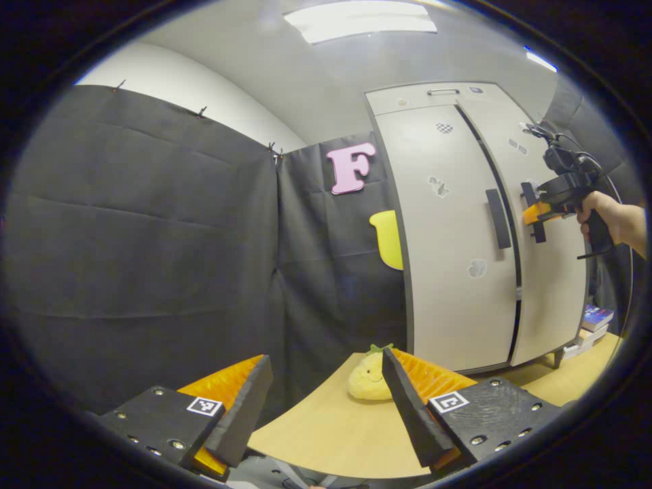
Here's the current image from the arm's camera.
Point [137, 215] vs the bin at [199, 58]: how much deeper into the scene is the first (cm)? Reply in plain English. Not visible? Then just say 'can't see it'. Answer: can't see it
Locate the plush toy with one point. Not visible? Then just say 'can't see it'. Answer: [368, 375]
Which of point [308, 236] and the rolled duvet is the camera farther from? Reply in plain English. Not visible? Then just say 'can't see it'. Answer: can't see it
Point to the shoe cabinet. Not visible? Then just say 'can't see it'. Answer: [466, 244]
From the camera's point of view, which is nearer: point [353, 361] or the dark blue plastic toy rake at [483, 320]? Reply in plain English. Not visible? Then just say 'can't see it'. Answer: can't see it
